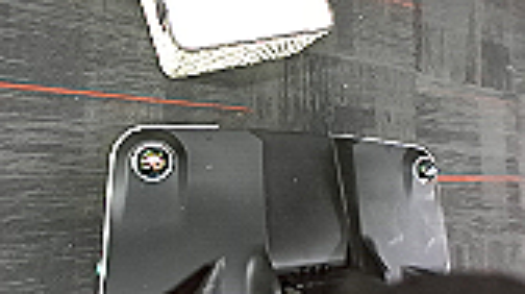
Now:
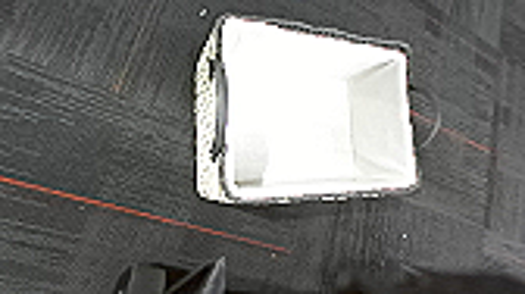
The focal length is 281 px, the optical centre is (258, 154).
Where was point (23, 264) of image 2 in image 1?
[48, 144]
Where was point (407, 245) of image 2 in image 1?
[349, 93]
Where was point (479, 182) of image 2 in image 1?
[407, 34]
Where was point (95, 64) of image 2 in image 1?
out of view
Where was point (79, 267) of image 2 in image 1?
[89, 141]
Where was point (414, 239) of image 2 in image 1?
[354, 87]
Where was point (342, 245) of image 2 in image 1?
[294, 100]
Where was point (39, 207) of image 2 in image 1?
[44, 103]
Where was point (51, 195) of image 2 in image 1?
[49, 92]
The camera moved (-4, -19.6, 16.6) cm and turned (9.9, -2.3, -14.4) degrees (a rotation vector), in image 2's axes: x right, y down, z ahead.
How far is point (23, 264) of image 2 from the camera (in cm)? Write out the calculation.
Same point in image 1: (48, 144)
Lens distortion: small
Without the rotation = (48, 144) rotated by (-9.9, 2.3, 14.4) degrees = (69, 143)
Parallax in y = 143 - 264 = -121 px
Pixels from centre = 143 - 154 = -11 px
Depth = (focal length * move down - pixels from centre * move ahead) / parallax = (281 * (-19.6) - (-11) * 16.6) / (-121) = (-5507.6 - (-182.6)) / (-121) = -5325 / (-121) = 44.0 cm
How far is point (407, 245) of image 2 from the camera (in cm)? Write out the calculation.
Same point in image 1: (349, 93)
Lens distortion: small
Without the rotation = (349, 93) rotated by (-9.9, 2.3, 14.4) degrees = (366, 167)
Parallax in y = 167 - 245 = -78 px
Pixels from centre = 167 - 154 = 13 px
Depth = (focal length * move down - pixels from centre * move ahead) / parallax = (281 * (-19.6) - 13 * 16.6) / (-78) = (-5507.6 - 215.8) / (-78) = -5723.4 / (-78) = 73.4 cm
